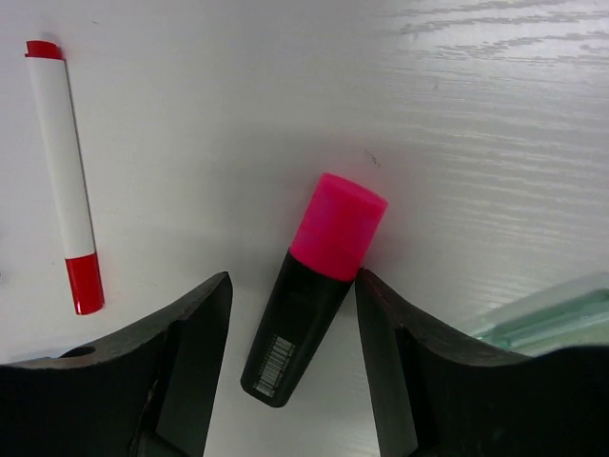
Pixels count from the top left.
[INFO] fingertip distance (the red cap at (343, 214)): 0.038 metres
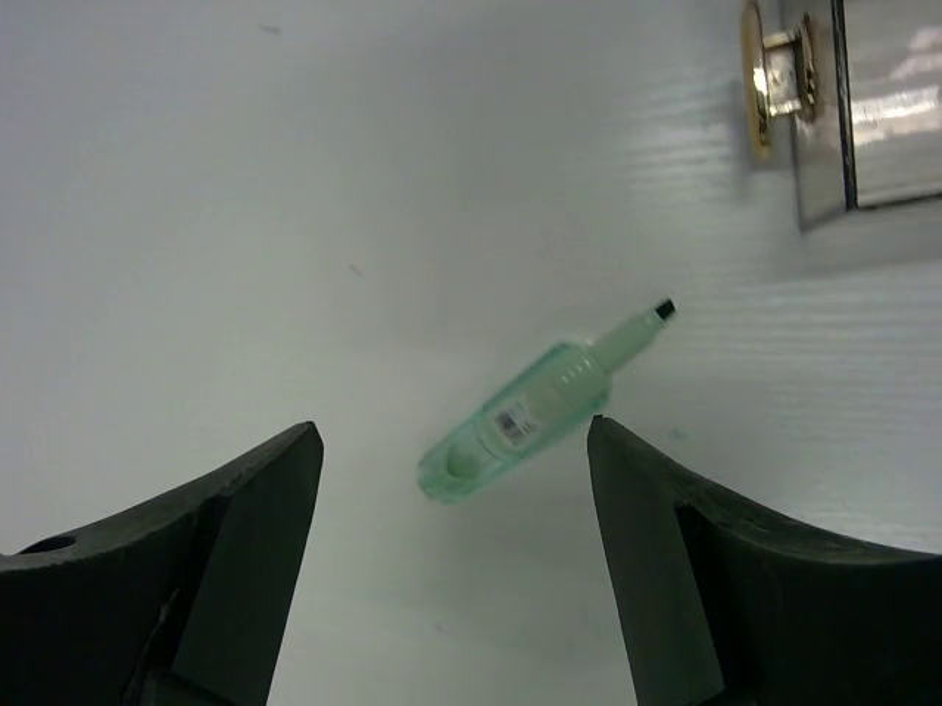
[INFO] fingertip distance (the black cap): 0.090 metres
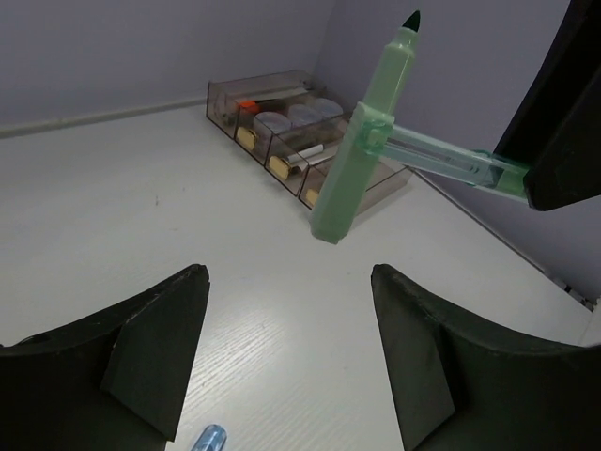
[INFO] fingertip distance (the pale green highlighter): 0.063 metres
